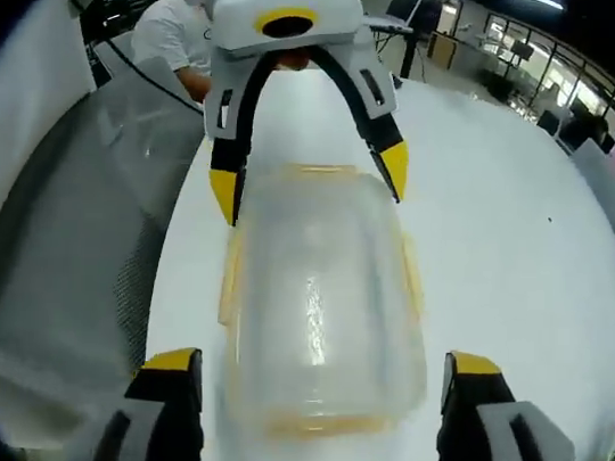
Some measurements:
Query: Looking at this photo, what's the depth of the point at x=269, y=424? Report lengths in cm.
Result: Around 13.1 centimeters.
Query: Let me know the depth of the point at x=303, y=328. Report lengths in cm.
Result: Around 17.2 centimeters.
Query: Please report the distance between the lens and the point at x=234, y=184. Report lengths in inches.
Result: Around 6.3 inches.
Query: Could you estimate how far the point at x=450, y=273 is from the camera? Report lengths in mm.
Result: Around 211 millimeters.
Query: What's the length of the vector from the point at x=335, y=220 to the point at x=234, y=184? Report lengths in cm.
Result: Around 9.7 centimeters.
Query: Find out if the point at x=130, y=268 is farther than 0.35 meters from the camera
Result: No.
